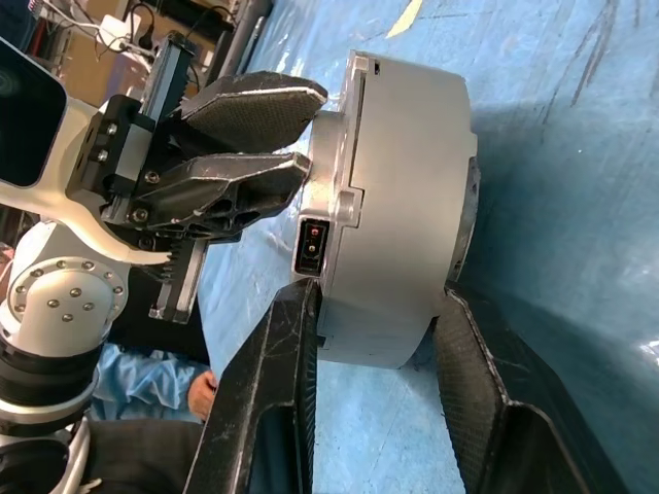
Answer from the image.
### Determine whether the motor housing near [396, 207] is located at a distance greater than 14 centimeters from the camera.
No

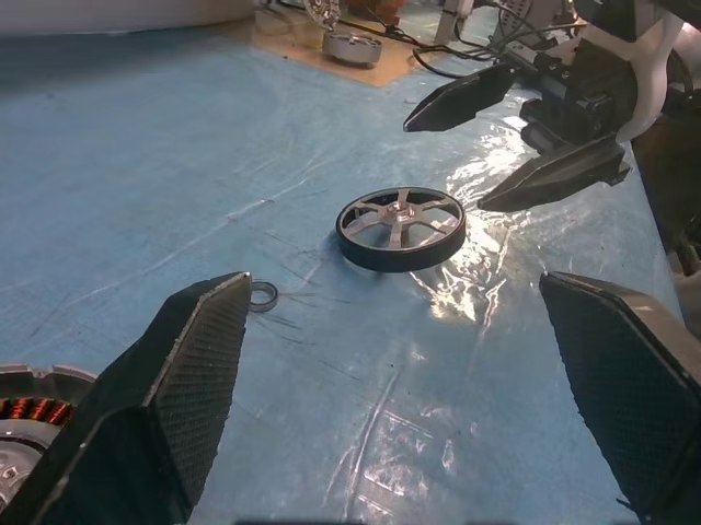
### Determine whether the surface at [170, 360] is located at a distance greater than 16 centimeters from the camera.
No

